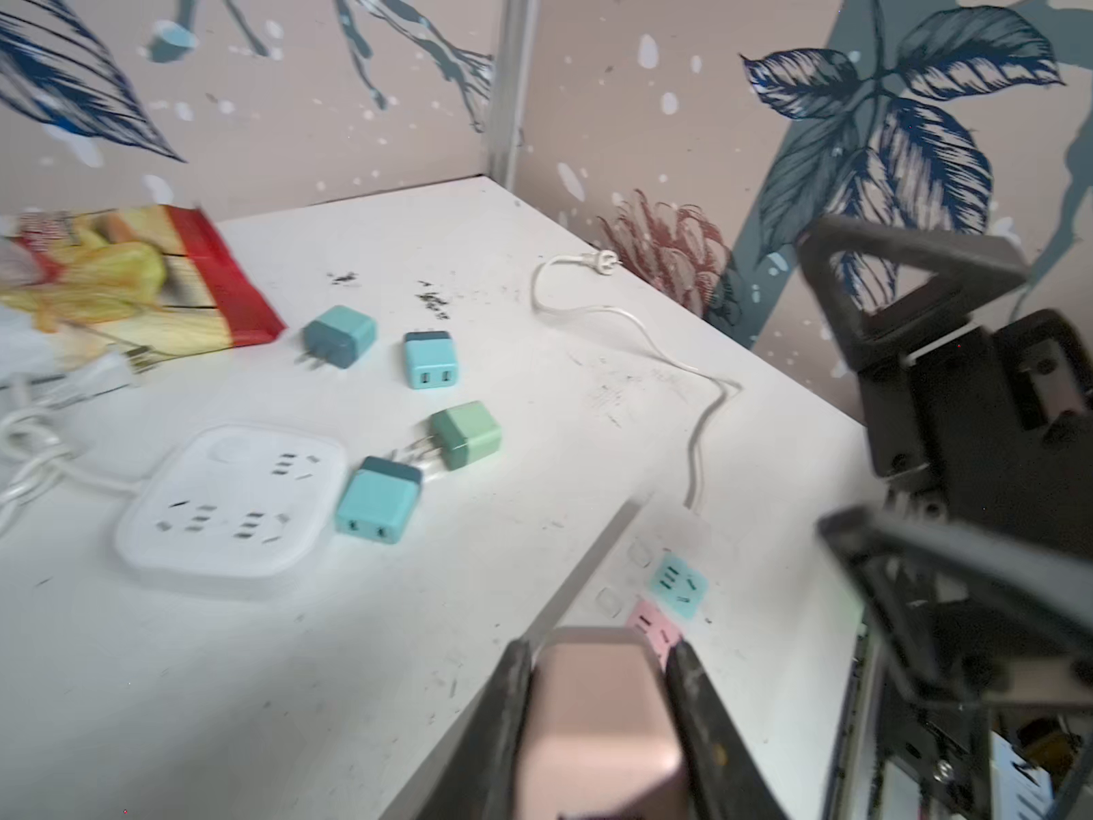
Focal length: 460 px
Query: Shooting from very close at one fixed distance, which of the white power strip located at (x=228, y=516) or the plug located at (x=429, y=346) would need fewer photos stitched together to cover all of it?
Result: the plug
Query: Which would be less likely to stick out past the edges of a small coaster if placed on it, the white power strip or the plug?
Result: the plug
Query: If a tool must reach the plug from the side not facing the white power strip, is that left or right, from the camera's view?
Result: right
Query: Under the rule 'ignore the plug unless it is the nearer of it and the white power strip to the lens', is the plug ignored?
Result: yes
Query: Which way in the image would the plug need to slide to cover the white power strip, right or left?
Result: left
Query: If the camera were focused on the plug, would switching to the white power strip mean focusing farther away?
Result: no
